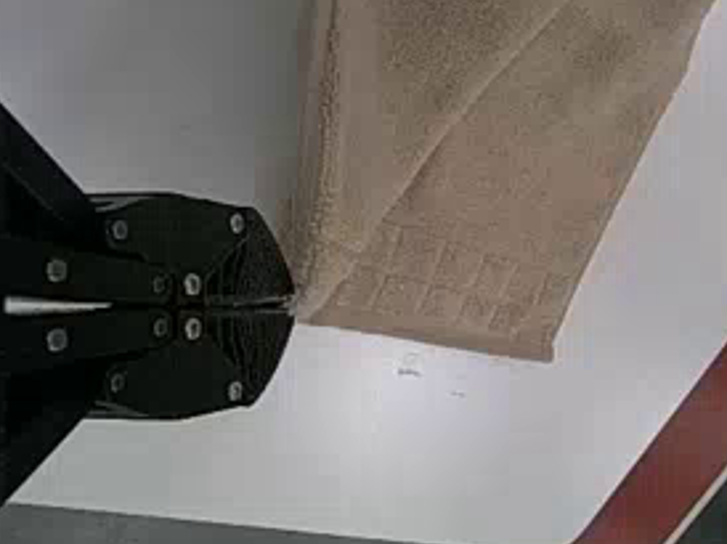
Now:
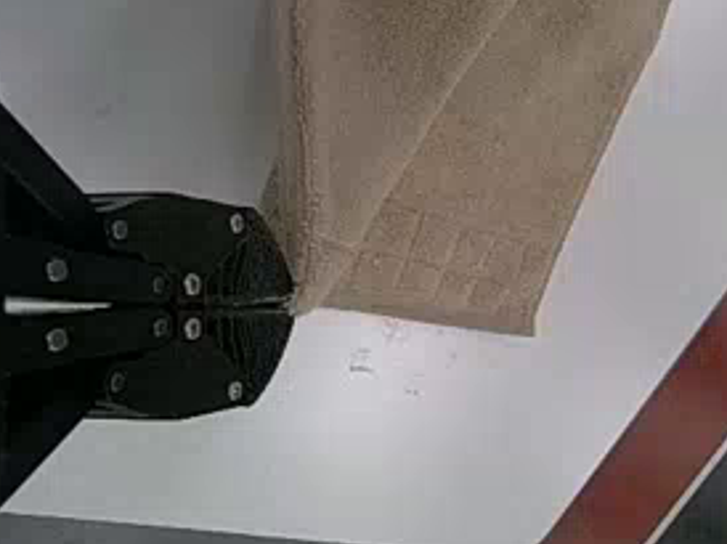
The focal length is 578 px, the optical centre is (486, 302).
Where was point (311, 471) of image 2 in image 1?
[355, 478]
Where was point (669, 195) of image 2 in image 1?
[711, 200]
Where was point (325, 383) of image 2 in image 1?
[369, 393]
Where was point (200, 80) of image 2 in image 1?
[255, 100]
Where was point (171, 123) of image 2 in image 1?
[226, 143]
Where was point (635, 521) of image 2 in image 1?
[659, 517]
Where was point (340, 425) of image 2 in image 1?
[384, 434]
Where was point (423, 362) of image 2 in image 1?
[464, 371]
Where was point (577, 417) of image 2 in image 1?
[613, 423]
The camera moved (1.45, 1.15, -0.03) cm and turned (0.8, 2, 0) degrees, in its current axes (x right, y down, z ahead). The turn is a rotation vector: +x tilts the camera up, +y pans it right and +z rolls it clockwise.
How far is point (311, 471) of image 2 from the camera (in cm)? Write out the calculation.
In image 1: (355, 478)
Lens distortion: small
Corrected for the turn = (355, 478) rotated by (-0.8, -2, 0) degrees = (333, 488)
Disparity in x = 333 − 311 = 22 px
Pixels from centre = 333 − 486 = -153 px
Depth = (focal length × move right − pixels from centre × move ahead) / disparity = (578 × 1.45 − (-153) × (-0.03)) / 22 = (838.1 − 4.59) / 22 = 833.51 / 22 = 37.9 cm
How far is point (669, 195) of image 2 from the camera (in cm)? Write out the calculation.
In image 1: (711, 200)
Lens distortion: small
Corrected for the turn = (711, 200) rotated by (-0.8, -2, 0) degrees = (688, 210)
Disparity in x = 688 − 669 = 19 px
Pixels from centre = 688 − 486 = 202 px
Depth = (focal length × move right − pixels from centre × move ahead) / disparity = (578 × 1.45 − 202 × (-0.03)) / 19 = (838.1 − (-6.06)) / 19 = 844.16 / 19 = 44.4 cm
